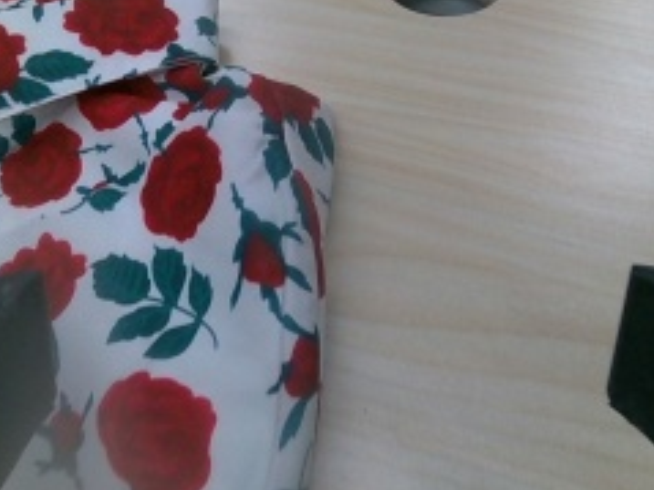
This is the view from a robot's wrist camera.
**Question:** camera to the point at (x=439, y=466) distance pls
1: 14.5 centimetres 2: 23.5 centimetres
**Answer:** 1

**Question:** Of the point at (x=496, y=28) and the point at (x=157, y=239), which one is farther from the camera?
1: the point at (x=157, y=239) 2: the point at (x=496, y=28)
**Answer:** 2

**Question:** Can you estimate how far the point at (x=264, y=220) is from the point at (x=439, y=466)?
1: 11.8 centimetres 2: 7.4 centimetres 3: 19.0 centimetres
**Answer:** 2

**Question:** Say the depth of the point at (x=324, y=436).
1: 14.9 centimetres 2: 26.6 centimetres 3: 47.7 centimetres 4: 85.4 centimetres
**Answer:** 1

